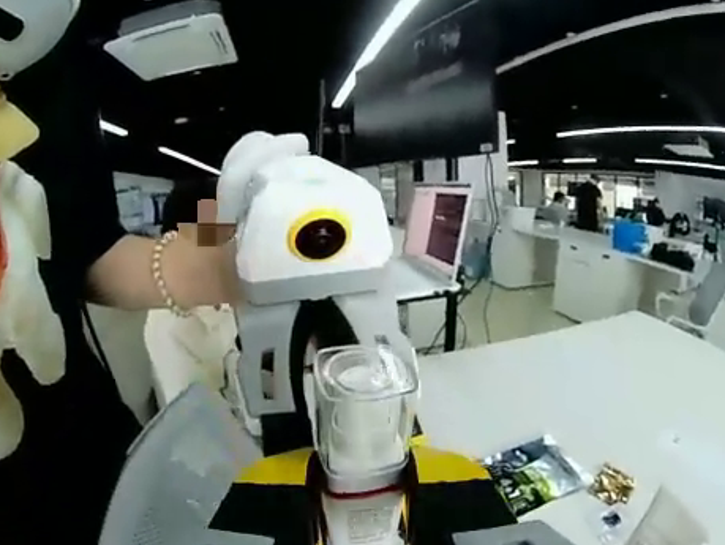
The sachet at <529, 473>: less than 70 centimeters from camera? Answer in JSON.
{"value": true}

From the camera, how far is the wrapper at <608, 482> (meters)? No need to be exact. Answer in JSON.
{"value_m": 0.29}

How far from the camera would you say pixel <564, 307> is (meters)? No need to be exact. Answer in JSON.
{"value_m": 2.65}

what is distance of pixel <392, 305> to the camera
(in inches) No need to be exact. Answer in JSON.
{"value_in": 7}

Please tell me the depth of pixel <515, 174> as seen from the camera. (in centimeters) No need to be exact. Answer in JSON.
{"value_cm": 495}

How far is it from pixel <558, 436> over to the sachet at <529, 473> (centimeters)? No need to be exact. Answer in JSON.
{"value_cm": 10}

